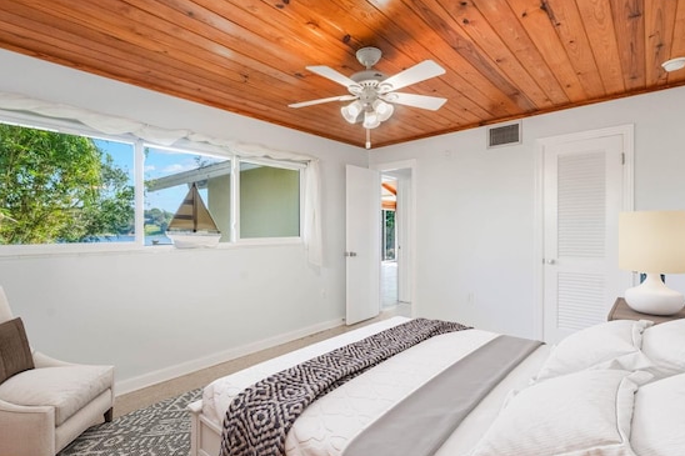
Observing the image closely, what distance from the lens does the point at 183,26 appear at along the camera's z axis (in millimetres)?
2152

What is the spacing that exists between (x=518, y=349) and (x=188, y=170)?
3.08m

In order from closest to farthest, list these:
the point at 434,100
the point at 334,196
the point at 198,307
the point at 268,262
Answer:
the point at 434,100 < the point at 198,307 < the point at 268,262 < the point at 334,196

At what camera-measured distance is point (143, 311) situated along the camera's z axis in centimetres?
300

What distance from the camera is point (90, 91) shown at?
273 centimetres

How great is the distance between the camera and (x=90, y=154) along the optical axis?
9.27 feet

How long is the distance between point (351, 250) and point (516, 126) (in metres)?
2.40

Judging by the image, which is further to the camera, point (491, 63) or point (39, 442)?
point (491, 63)

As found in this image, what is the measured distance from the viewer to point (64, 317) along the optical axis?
259cm

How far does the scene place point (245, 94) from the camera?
324 cm

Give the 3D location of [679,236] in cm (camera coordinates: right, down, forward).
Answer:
(192, 5, 211)

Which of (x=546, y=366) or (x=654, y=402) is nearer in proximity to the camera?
(x=654, y=402)

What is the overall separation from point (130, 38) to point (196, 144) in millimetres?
1224

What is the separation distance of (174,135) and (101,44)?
0.91m

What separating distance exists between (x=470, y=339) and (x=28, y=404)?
2455mm

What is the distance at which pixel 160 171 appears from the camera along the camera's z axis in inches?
128

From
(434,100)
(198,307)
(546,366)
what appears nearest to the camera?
(546,366)

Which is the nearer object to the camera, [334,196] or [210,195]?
[210,195]

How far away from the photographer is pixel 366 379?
1.72 m

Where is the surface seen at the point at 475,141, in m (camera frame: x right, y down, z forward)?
(1.53, -0.99, 4.25)

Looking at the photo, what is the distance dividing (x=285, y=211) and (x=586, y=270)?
126 inches

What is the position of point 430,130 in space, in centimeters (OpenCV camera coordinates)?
(106, -117, 443)

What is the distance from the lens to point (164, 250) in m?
3.15
